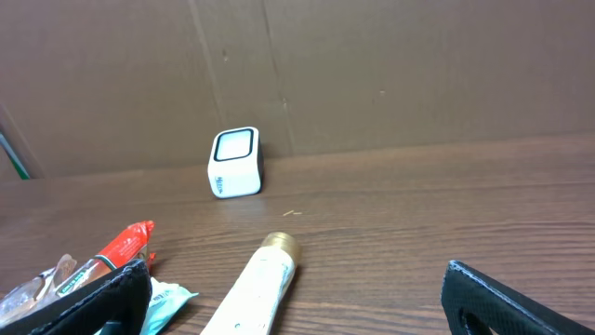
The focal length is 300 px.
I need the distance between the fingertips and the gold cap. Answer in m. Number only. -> 0.251
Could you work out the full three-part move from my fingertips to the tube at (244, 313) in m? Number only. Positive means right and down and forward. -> (-0.045, +0.161, +0.118)
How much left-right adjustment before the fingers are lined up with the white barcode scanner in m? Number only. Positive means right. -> -0.104
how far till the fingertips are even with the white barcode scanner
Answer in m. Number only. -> 0.406
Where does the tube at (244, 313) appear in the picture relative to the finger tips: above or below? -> below
